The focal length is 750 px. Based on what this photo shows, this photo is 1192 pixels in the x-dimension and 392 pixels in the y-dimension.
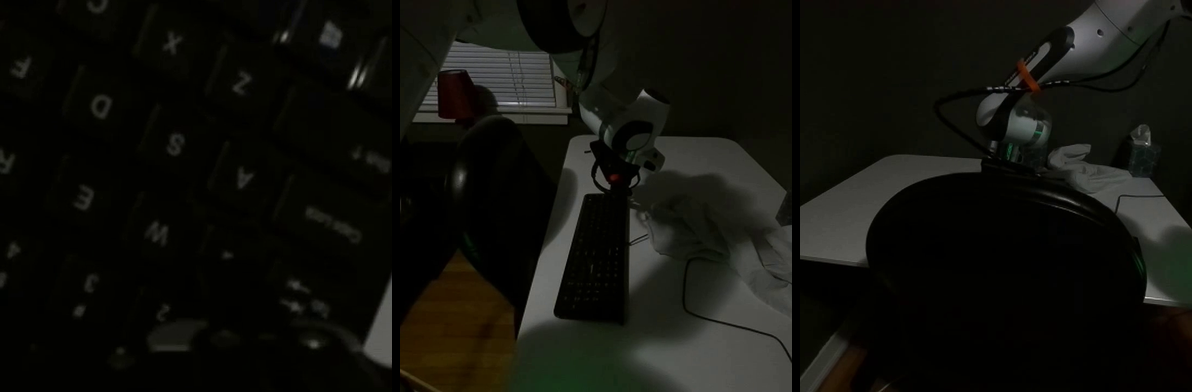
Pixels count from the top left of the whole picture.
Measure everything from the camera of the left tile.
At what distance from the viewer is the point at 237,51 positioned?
6.84 inches

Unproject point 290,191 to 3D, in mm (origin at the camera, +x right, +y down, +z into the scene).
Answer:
(22, -1, 182)

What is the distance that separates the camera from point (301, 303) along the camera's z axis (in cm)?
18.6

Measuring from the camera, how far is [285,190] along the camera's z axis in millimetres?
181

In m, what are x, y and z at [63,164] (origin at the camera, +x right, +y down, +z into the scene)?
(-0.028, -0.007, 0.156)

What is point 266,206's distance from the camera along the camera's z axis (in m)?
0.180

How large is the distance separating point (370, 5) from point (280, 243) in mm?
61

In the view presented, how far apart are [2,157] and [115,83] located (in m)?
0.029

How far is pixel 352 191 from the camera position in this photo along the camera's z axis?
19.0 centimetres

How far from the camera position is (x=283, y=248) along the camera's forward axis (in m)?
0.182

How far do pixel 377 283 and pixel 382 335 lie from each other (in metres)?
0.029

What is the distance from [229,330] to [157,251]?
0.041 m

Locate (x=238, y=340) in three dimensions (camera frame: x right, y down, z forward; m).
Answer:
(0.007, 0.024, 0.126)

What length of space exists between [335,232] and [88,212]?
2.50 inches

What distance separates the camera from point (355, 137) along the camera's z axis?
7.46 inches

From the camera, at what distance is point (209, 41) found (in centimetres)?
17.0

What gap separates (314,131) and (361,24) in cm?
2.8

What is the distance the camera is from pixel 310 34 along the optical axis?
18.2 cm
